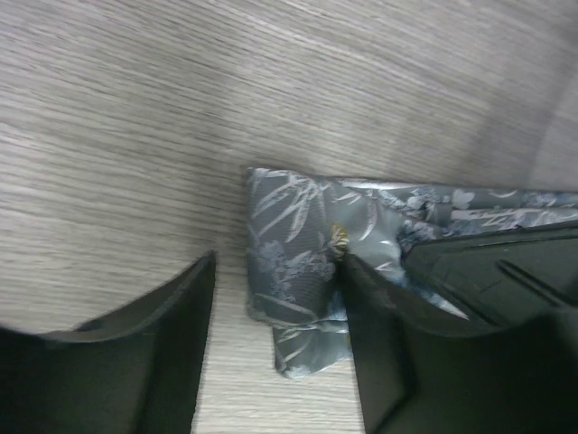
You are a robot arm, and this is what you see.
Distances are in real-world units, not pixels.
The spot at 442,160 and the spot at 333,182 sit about 6.4 cm from each other.
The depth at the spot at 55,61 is 12.1 cm.
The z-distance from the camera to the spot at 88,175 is 13.2 cm.
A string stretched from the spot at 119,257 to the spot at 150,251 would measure 1.2 cm.
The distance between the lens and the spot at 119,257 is 14.2 cm.
